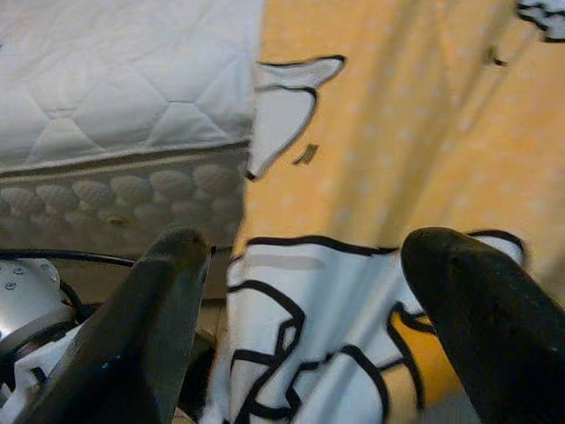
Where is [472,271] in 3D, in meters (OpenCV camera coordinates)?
(0.038, 0.012, 0.072)

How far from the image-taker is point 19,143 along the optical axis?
525 mm

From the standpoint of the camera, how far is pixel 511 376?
0.064 meters

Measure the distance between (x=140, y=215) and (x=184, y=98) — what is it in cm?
23.2

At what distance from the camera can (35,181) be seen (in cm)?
56.8

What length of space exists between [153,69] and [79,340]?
0.470 m

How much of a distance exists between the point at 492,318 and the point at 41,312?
26.3 cm

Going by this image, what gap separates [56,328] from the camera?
0.231 meters

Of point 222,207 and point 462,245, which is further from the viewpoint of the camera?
point 222,207

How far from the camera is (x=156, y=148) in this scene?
47.7cm

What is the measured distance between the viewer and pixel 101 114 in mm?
474

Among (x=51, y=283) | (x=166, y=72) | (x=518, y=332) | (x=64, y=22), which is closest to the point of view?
(x=518, y=332)

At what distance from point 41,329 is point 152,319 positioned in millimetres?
216

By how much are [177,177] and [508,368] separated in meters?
0.488

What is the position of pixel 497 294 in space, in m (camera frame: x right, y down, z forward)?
(0.040, 0.016, 0.066)

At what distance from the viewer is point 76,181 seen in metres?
0.544

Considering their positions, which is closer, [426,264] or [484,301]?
[484,301]

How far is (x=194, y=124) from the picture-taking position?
1.465 feet

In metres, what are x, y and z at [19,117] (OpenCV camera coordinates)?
(-0.379, -0.135, 0.515)

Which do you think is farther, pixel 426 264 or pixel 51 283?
pixel 51 283

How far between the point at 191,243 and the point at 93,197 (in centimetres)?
55.2

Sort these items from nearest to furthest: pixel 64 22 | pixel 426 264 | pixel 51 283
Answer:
1. pixel 426 264
2. pixel 51 283
3. pixel 64 22

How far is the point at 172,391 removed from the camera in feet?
0.241
